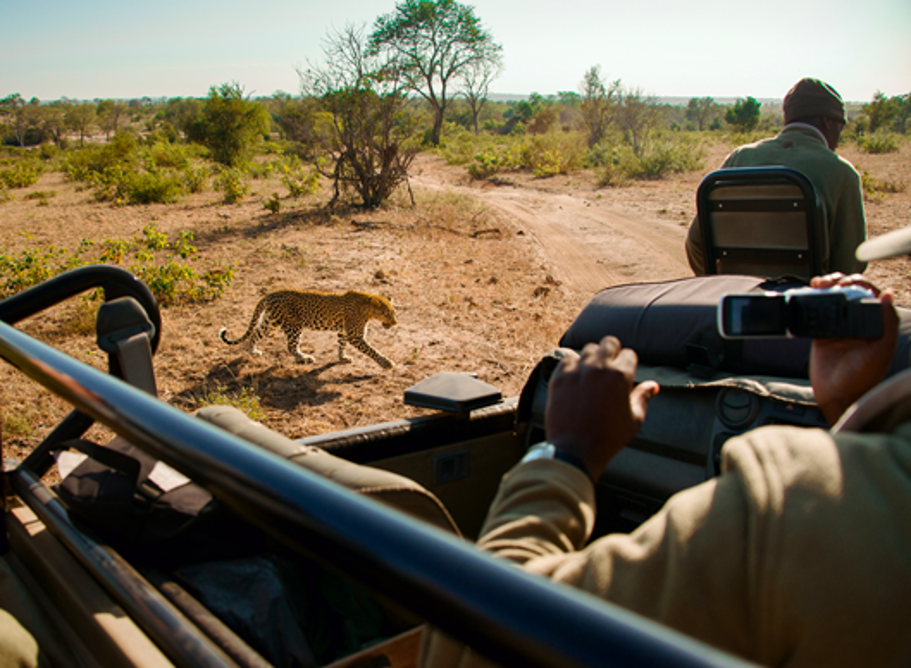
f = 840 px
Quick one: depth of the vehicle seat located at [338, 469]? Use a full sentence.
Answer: The distance between the lens and the vehicle seat located at [338, 469] is 136.9 cm.
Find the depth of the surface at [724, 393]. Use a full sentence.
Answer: In this image, the depth of the surface at [724, 393] is roughly 174.5 cm.
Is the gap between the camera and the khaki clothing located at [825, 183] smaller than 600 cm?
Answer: Yes
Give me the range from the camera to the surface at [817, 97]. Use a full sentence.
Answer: In this image, the depth of the surface at [817, 97] is roughly 297.5 cm.
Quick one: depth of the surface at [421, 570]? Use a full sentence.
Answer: The surface at [421, 570] is at a depth of 86.5 cm.
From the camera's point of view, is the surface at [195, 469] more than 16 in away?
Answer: Yes
